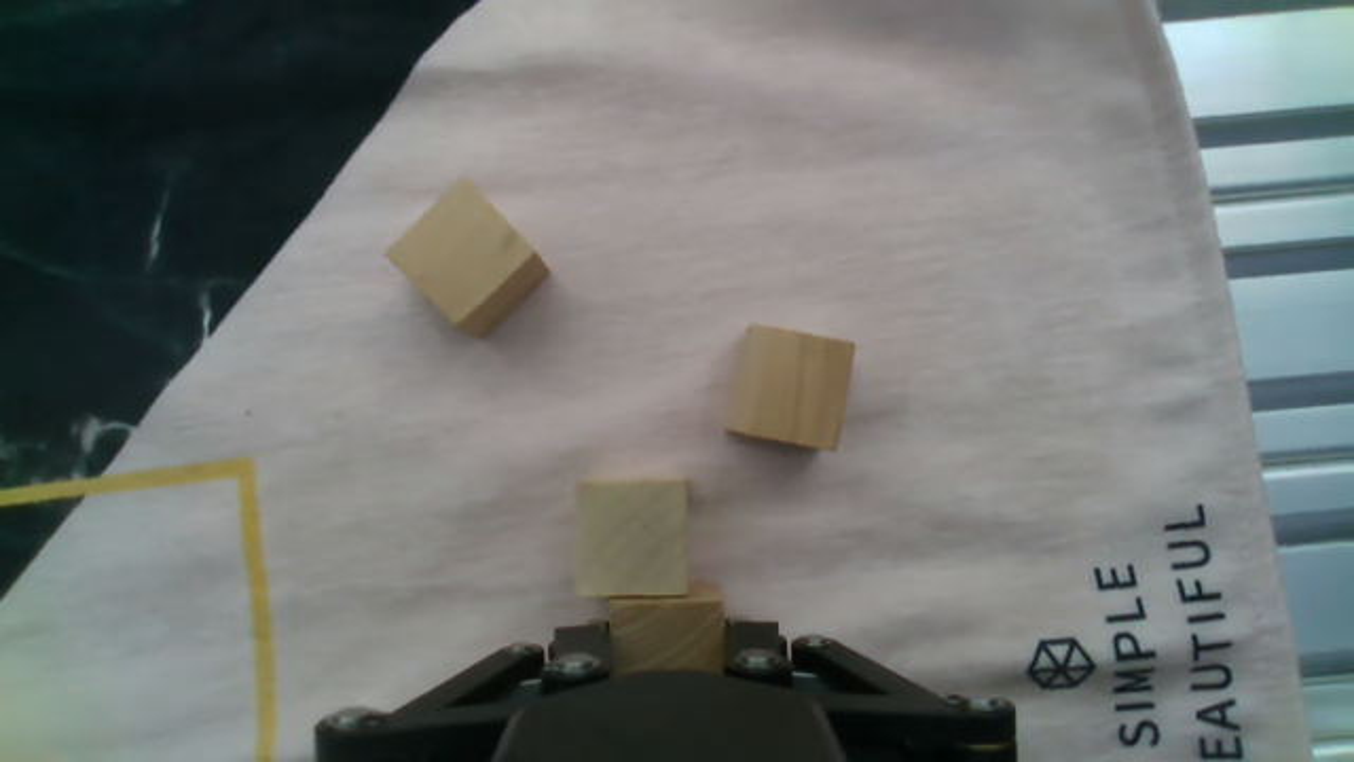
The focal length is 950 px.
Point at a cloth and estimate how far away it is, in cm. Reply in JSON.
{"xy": [950, 252], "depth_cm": 28.6}
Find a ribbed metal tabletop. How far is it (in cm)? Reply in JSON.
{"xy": [1270, 233], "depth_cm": 28.8}
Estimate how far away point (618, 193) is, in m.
0.290
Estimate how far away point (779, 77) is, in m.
0.290
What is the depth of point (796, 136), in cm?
28.9
